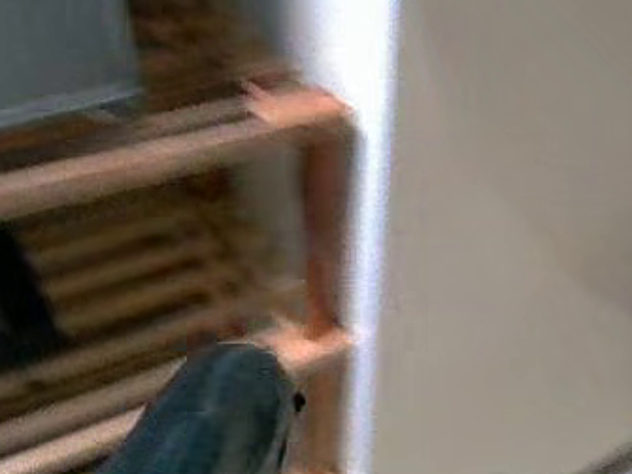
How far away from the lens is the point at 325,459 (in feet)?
2.135

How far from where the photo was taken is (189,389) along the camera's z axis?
84 mm

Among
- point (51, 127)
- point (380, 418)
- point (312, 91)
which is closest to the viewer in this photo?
point (51, 127)

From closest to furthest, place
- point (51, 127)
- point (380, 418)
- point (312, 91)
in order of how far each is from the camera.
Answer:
1. point (51, 127)
2. point (312, 91)
3. point (380, 418)

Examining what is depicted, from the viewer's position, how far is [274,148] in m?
0.441

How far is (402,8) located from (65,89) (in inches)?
6.33

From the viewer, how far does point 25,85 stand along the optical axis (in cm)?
35.8

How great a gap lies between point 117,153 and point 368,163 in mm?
135

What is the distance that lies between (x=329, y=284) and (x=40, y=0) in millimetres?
254

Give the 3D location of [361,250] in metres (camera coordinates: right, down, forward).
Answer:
(0.029, 0.009, 0.486)

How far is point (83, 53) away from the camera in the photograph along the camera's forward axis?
363 millimetres

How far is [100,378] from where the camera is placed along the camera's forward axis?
56.0 centimetres

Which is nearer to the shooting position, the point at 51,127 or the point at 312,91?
the point at 51,127

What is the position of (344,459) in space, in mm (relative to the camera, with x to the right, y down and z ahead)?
(23, 188, 636)

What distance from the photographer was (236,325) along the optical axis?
2.042ft

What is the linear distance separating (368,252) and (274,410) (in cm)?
39.0

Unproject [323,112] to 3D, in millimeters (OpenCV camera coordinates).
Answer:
(5, -69, 440)

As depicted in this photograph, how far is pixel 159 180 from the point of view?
15.80 inches

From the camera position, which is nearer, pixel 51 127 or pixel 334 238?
pixel 51 127

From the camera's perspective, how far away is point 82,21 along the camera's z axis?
35.6 cm

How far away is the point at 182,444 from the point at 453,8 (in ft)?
1.179

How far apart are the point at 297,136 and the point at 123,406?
226 mm
